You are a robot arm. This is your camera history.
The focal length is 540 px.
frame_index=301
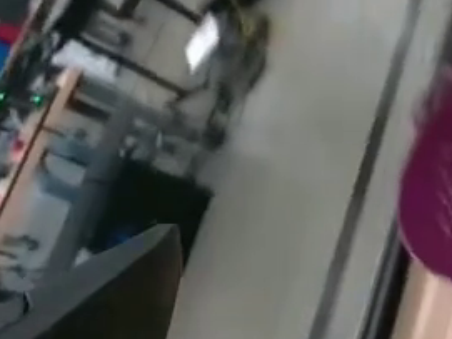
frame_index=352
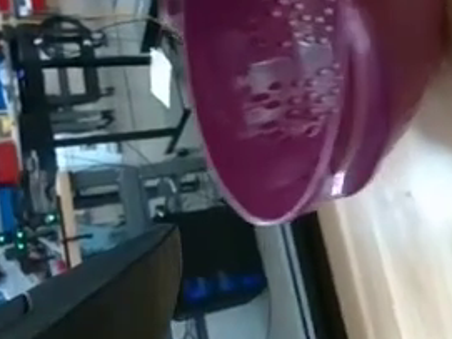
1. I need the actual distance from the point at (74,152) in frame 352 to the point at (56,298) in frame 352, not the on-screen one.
Roughly 3.34 m
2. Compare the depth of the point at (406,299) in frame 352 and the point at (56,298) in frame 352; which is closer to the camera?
The point at (56,298) in frame 352
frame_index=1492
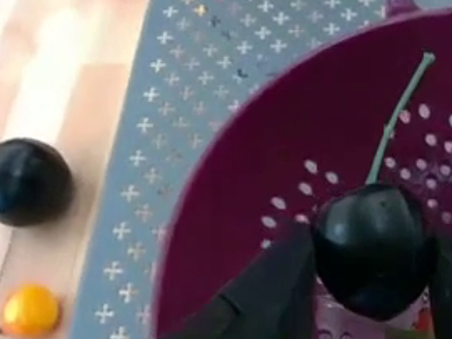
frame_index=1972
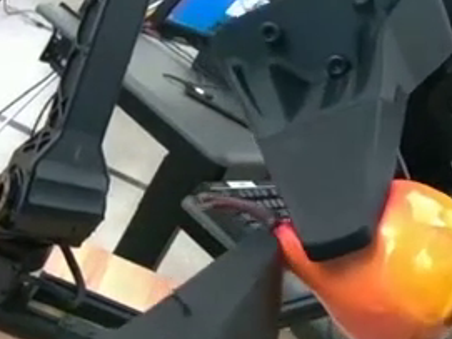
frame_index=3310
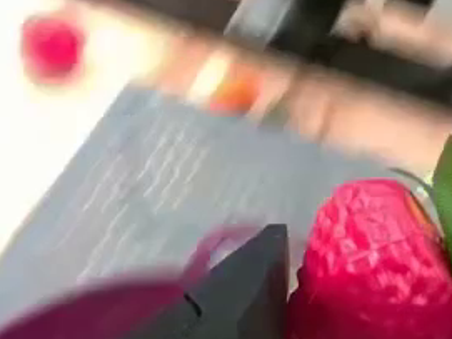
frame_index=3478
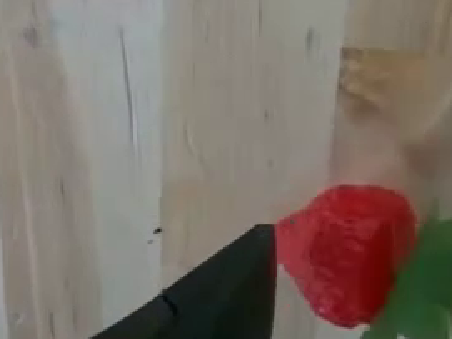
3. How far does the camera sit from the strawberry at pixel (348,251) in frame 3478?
Roughly 0.12 m
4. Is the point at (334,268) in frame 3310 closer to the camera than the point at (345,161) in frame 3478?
Yes
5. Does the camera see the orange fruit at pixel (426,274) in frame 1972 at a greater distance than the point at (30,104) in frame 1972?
No
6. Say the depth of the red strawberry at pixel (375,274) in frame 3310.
Roughly 0.08 m
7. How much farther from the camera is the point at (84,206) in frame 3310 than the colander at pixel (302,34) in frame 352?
0.04 m
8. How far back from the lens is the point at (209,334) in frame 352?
Roughly 2.91 m
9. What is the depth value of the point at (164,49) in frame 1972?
Roughly 1.08 m
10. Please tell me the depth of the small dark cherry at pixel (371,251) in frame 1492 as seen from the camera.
Roughly 0.10 m
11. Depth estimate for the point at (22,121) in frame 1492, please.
Roughly 0.45 m
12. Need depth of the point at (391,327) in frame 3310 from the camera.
Roughly 0.08 m
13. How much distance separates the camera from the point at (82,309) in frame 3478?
Roughly 0.17 m
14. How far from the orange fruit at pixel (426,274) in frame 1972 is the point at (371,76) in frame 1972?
Roughly 0.05 m
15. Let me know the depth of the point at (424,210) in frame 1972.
Roughly 0.09 m
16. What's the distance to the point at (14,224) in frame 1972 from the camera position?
Roughly 0.47 m
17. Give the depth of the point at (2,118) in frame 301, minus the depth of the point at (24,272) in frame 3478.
2.96 m
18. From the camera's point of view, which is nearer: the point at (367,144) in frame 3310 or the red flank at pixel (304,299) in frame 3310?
The red flank at pixel (304,299) in frame 3310
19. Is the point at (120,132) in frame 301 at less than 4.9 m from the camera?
Yes
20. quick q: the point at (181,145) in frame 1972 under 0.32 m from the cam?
No
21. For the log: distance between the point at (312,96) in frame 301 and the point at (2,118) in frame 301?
Roughly 1.72 m
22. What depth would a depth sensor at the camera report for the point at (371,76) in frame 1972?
Roughly 0.11 m
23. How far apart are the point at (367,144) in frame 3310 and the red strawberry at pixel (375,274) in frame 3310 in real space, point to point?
Roughly 0.46 m
